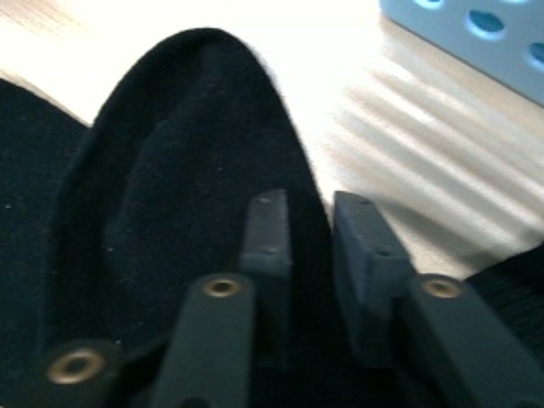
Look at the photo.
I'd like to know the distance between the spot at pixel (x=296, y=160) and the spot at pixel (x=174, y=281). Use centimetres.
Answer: That's roughly 4.2 cm.
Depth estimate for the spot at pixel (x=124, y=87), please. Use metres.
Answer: Roughly 0.109 m from the viewpoint.
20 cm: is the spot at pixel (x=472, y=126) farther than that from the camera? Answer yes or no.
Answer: No.
